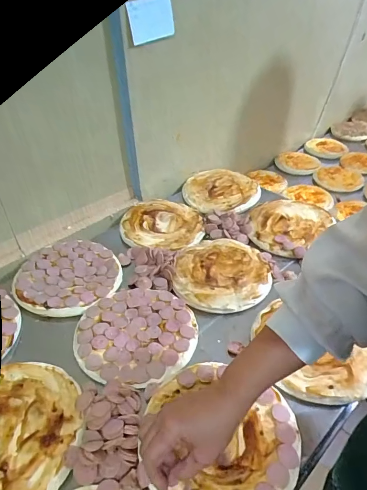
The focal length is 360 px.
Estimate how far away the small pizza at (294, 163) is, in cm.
122.7
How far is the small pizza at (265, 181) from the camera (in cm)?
113.6
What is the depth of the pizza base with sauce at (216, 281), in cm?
71.6
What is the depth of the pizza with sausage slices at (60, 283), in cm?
70.8
